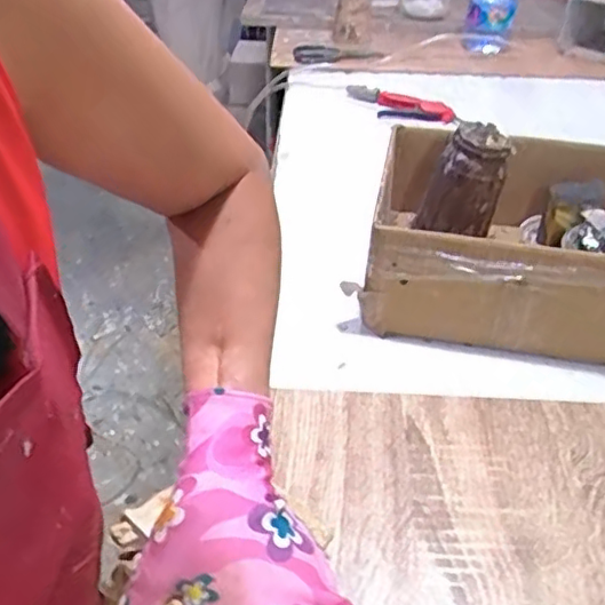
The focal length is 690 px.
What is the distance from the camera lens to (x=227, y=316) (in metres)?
0.413

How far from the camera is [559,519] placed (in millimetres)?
431

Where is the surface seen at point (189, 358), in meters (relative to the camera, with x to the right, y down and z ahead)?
(-0.068, 0.034, 0.413)

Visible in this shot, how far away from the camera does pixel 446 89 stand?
4.618ft

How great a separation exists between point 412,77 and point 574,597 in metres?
1.182

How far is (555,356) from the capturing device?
68.9 centimetres

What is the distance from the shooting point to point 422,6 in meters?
1.689

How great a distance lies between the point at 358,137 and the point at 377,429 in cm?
83.8

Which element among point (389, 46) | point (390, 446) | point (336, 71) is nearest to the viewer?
point (390, 446)

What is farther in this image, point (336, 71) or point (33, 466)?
point (336, 71)

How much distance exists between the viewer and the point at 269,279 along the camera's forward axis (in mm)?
424

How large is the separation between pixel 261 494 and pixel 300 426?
123mm

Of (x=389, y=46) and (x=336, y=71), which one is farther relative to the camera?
(x=389, y=46)

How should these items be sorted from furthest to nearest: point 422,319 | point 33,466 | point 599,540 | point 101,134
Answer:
point 422,319, point 599,540, point 101,134, point 33,466

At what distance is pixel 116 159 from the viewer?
1.128ft

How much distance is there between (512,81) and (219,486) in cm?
112.3

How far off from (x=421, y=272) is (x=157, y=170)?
0.361 m

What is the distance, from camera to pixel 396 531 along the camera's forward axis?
0.425 meters

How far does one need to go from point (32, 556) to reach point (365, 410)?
11.61 inches

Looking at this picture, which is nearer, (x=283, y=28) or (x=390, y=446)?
(x=390, y=446)

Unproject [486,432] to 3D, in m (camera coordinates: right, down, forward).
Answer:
(0.131, 0.093, 0.491)

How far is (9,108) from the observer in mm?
250

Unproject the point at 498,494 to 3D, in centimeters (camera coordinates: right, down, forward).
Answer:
(12.7, 12.5, 44.7)
